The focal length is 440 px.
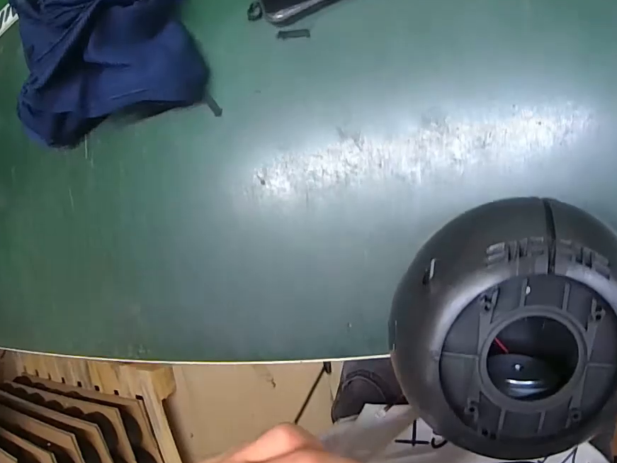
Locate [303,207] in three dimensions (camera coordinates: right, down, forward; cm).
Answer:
(-0.3, -1.5, 28.0)

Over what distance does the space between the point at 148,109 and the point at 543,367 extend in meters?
0.324

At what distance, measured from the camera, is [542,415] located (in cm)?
15.5

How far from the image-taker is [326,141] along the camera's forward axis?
0.270 m

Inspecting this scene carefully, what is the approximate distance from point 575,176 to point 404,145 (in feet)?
0.340

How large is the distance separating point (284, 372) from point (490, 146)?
1.095 meters

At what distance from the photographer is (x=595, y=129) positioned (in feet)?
0.678

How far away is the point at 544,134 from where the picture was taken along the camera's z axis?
0.219 meters

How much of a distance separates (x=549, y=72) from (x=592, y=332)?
15.6 cm

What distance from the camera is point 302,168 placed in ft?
0.907

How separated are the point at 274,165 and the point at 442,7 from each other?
0.148m

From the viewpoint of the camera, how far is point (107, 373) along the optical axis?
4.567 ft

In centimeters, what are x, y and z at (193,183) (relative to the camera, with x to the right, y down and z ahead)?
(-8.5, -3.4, 31.2)

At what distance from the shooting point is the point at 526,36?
0.216 meters

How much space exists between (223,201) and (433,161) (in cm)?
14.7

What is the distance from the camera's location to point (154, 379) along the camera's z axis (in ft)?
4.294

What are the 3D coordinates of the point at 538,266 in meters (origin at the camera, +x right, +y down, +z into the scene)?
(0.086, 0.014, 0.148)

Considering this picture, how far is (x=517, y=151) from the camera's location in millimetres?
226
